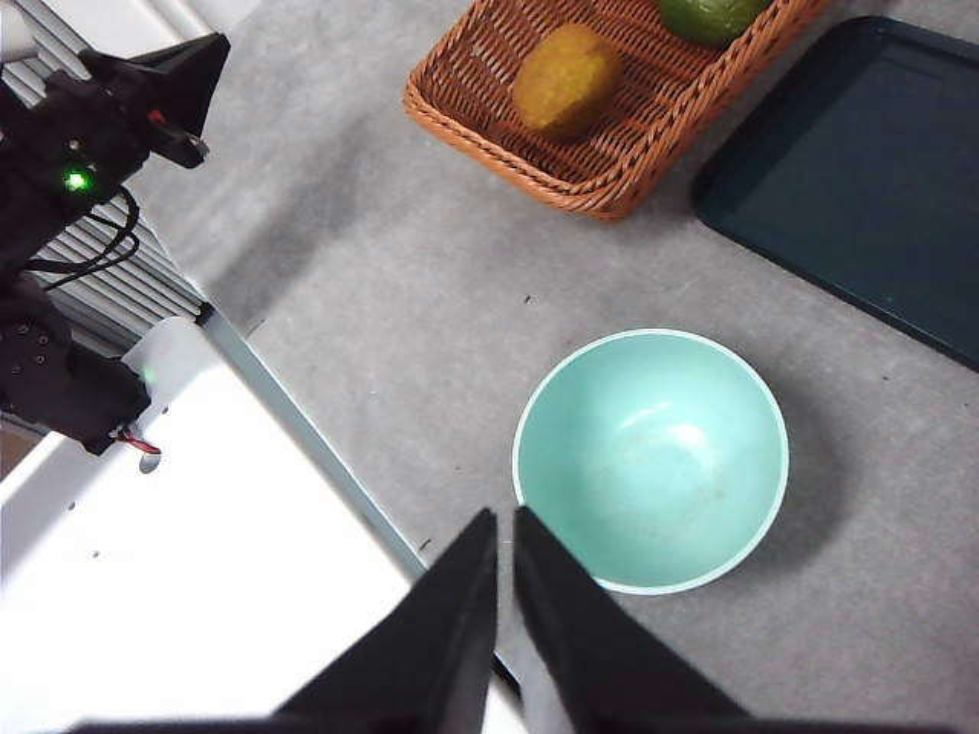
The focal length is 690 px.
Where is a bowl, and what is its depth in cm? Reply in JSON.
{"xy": [652, 459], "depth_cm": 35.8}
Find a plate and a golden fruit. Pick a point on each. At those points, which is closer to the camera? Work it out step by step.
Plate: pixel (857, 170), depth ≈ 37.8 cm
Golden fruit: pixel (568, 80), depth ≈ 41.7 cm
Depths: 37.8 < 41.7
Answer: plate
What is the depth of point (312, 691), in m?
0.07
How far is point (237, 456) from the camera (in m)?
0.46
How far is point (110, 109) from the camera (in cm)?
38.6
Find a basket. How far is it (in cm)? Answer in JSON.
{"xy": [612, 109], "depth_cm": 45.4}
